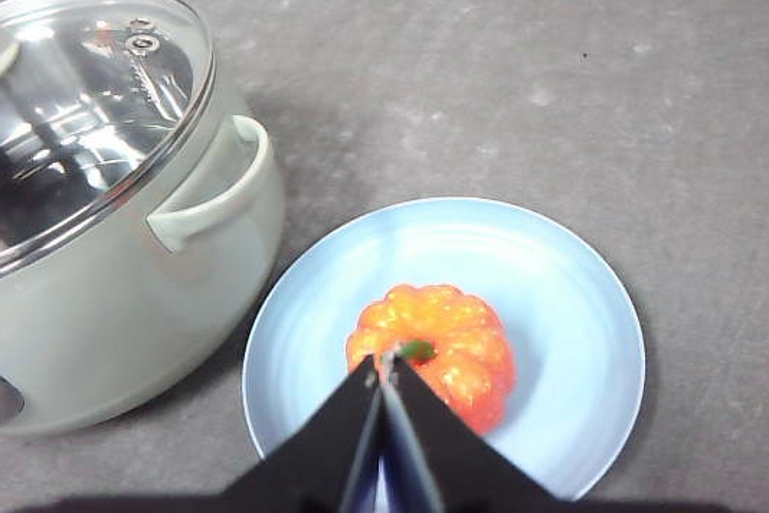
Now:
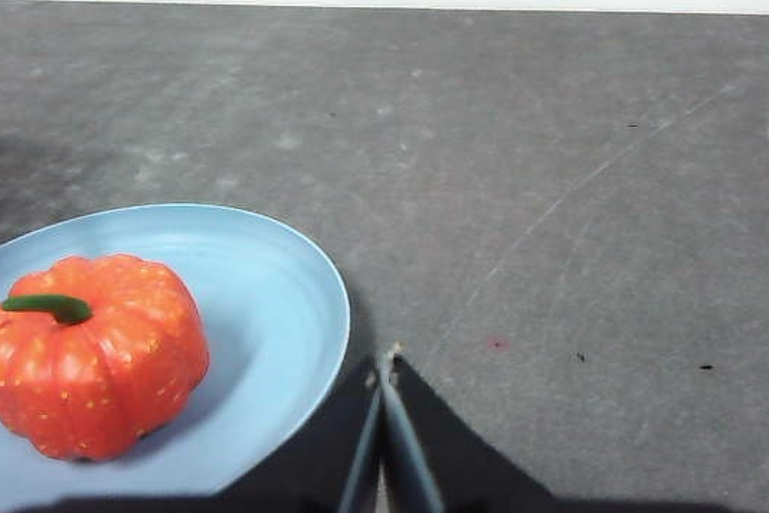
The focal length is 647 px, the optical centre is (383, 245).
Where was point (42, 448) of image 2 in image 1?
hidden
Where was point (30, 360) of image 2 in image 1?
hidden
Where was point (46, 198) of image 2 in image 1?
[330, 167]
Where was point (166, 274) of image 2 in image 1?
[485, 311]
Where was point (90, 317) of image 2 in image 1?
[434, 357]
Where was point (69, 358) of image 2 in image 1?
hidden
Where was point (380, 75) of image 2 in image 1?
out of view
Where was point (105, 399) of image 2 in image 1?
hidden
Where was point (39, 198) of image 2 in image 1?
[324, 167]
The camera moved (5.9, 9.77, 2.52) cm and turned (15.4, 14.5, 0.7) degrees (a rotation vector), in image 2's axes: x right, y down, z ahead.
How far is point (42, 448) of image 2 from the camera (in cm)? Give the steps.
In image 1: hidden, so can't triangulate
Depth by eye ≈ 23.8 cm
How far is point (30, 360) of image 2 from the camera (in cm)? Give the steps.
In image 1: hidden, so can't triangulate
Depth by eye ≈ 22.2 cm
